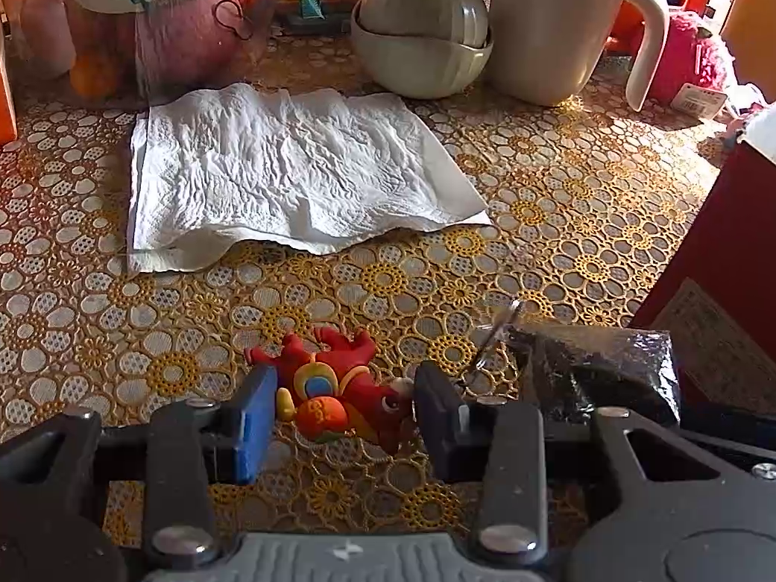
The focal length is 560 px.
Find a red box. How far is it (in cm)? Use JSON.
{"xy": [775, 305], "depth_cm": 16.2}
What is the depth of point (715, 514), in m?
0.055
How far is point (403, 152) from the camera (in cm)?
30.1
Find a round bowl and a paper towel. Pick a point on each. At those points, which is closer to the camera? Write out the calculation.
Round bowl: at (411, 67), depth ≈ 32.3 cm
Paper towel: at (320, 171), depth ≈ 28.7 cm
Comparison: 28.7 < 32.3
Answer: paper towel
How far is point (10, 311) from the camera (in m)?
0.202
